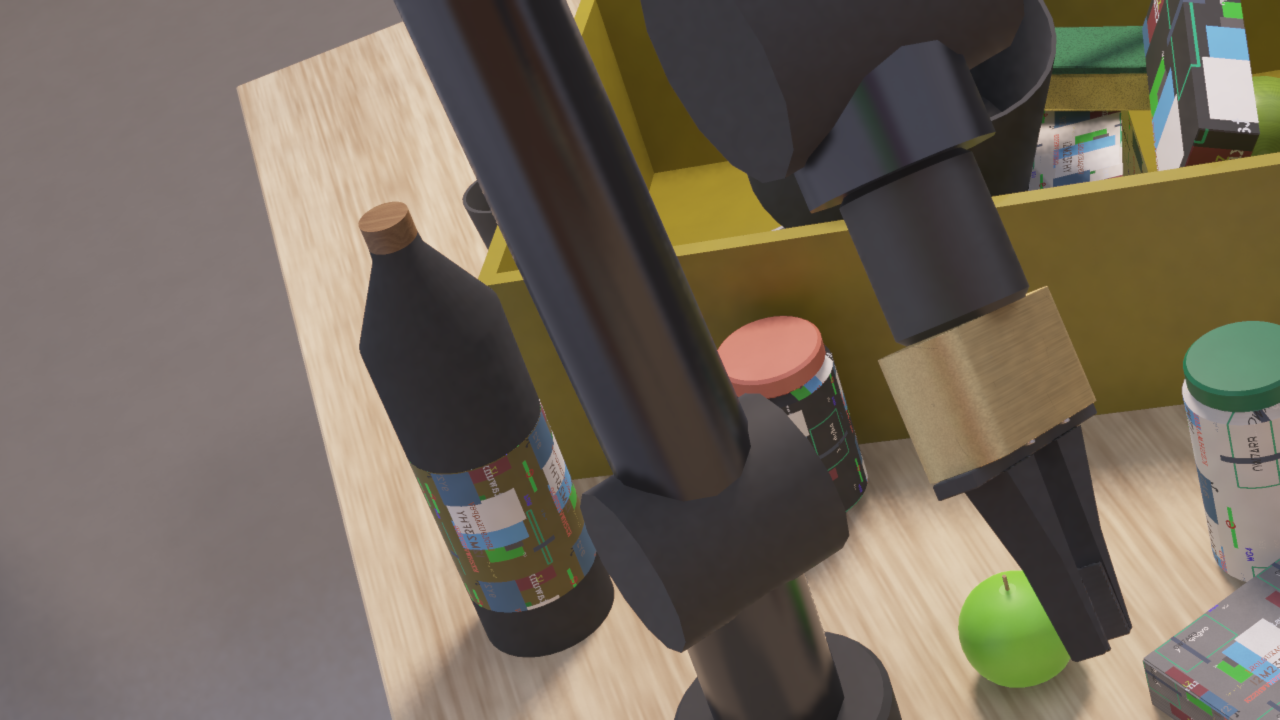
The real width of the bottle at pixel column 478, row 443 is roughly 0.09 m.
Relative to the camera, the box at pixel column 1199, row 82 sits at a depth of 1.34 m.
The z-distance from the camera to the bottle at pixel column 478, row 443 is 1.30 m.
